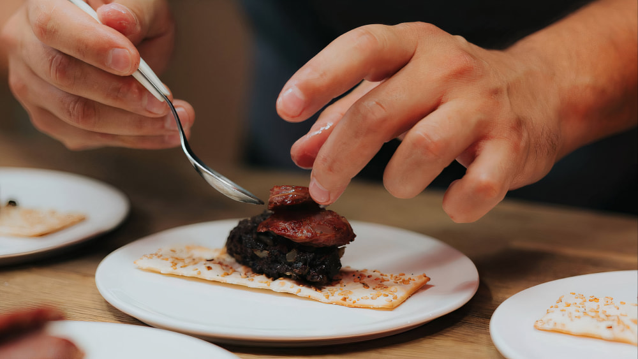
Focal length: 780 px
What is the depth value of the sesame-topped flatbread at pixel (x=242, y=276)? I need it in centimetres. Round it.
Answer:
Approximately 45 centimetres.
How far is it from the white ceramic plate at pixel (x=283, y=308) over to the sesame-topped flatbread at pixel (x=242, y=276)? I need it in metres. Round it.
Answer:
My estimate is 0.05 metres.
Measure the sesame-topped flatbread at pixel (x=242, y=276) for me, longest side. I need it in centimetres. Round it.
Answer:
It's about 16 centimetres long.
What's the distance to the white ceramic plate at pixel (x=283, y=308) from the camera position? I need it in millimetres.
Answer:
Roughly 405 millimetres.
